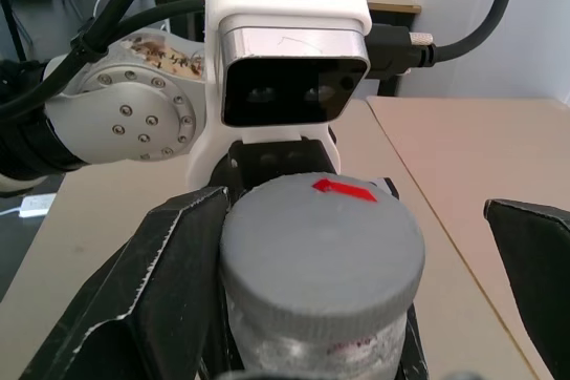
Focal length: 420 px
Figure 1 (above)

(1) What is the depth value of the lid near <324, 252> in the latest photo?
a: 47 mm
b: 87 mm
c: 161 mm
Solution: b: 87 mm
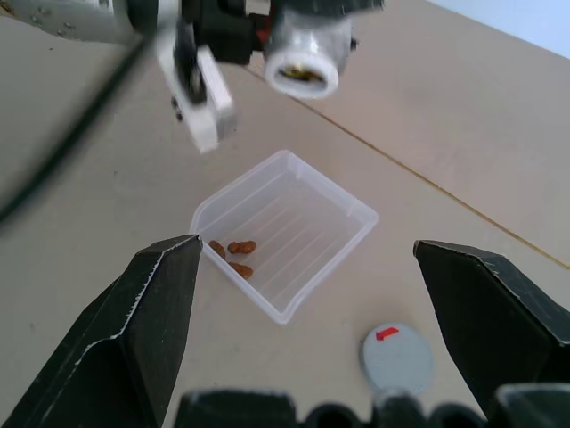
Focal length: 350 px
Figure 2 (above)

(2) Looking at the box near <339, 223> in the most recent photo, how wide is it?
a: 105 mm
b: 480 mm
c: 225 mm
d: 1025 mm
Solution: a: 105 mm
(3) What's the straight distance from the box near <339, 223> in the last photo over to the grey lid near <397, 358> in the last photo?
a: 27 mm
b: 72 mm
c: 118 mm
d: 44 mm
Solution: c: 118 mm
